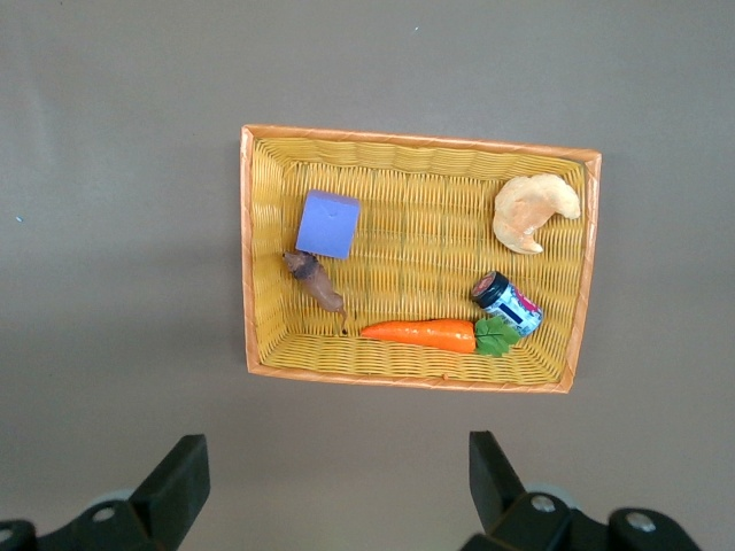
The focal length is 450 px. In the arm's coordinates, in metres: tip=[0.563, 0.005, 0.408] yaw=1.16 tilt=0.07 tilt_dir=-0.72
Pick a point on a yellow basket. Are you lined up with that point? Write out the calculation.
Yellow basket: at (247, 251)
Going straight down, the gripper lands at: (365, 265)
Error right in the image ~ -0.128 m
Error up in the image ~ 0.028 m
Image right, in the arm's axes = (cos(yaw), sin(yaw)) = (cos(1.16), sin(1.16)) = (0.399, 0.917)
Image up, in the arm's axes = (-sin(yaw), cos(yaw)) = (-0.917, 0.399)
Move = error right * image right + error up * image up = -0.128 * (0.399, 0.917) + 0.028 * (-0.917, 0.399) = (-0.077, -0.106) m
Target = tip + move = (0.563, 0.005) + (-0.077, -0.106) = (0.486, -0.101) m
Distance to move = sqrt((-0.077)**2 + (-0.106)**2) = 0.131 m
Lined up (within 0.02 m)? 0.131 >= 0.02, so no
